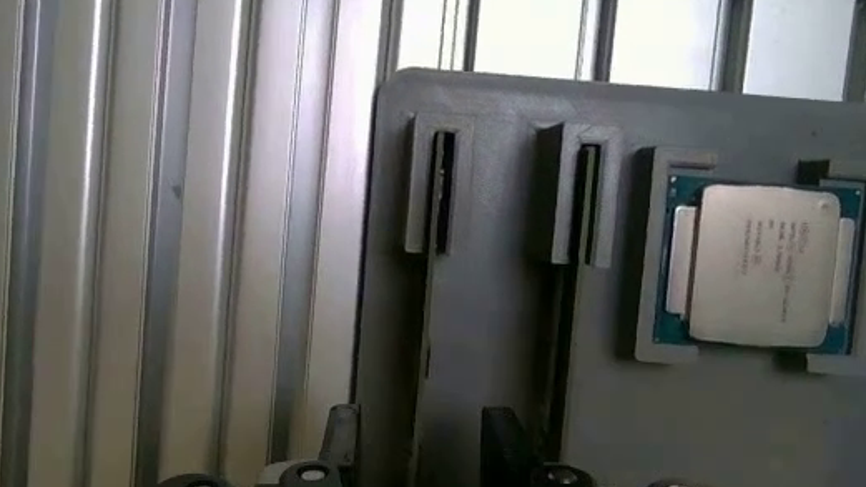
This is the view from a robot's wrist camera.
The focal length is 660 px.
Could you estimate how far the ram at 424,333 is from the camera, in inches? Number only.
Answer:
7.0
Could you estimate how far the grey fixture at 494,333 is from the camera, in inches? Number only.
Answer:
7.3
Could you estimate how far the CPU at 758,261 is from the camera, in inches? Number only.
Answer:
6.7
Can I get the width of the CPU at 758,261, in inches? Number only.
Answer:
2.1
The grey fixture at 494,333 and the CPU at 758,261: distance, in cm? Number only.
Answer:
7.1
